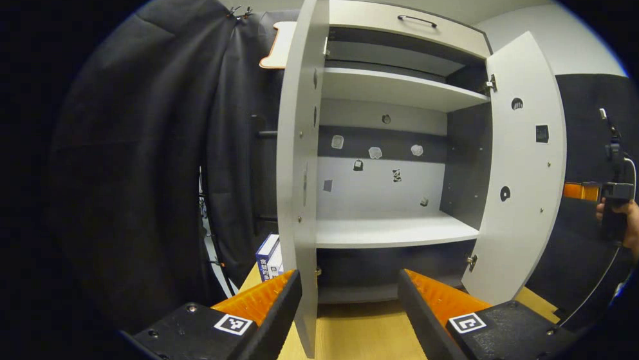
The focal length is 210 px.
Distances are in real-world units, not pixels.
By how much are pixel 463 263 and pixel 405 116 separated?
60.3 cm

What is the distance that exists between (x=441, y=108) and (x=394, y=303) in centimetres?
80.6

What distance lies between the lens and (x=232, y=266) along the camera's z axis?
782 millimetres

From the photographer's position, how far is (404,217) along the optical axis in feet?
2.050

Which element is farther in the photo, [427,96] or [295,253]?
[427,96]

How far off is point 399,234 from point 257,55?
90.8 centimetres

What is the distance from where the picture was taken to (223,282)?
2.602ft

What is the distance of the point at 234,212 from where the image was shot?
2.531 ft

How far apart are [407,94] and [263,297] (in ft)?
2.082

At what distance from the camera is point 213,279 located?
746 mm

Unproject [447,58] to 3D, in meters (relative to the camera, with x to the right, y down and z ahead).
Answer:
(0.388, -0.450, 0.453)

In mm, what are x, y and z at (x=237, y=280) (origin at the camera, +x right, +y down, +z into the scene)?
(-397, 513, 790)

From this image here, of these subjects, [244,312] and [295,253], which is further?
[295,253]

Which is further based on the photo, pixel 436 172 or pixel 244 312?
pixel 436 172

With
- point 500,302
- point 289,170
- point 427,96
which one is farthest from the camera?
point 427,96

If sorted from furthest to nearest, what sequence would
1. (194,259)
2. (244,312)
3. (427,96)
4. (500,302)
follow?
(194,259), (427,96), (500,302), (244,312)

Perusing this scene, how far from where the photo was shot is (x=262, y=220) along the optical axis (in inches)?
32.28

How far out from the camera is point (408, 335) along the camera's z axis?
0.381 meters

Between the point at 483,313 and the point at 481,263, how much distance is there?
0.520 m

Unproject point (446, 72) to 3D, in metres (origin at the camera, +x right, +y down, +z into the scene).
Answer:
(0.465, -0.478, 0.572)

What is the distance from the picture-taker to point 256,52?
0.680m

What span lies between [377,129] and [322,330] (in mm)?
754

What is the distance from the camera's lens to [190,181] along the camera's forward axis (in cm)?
60.9
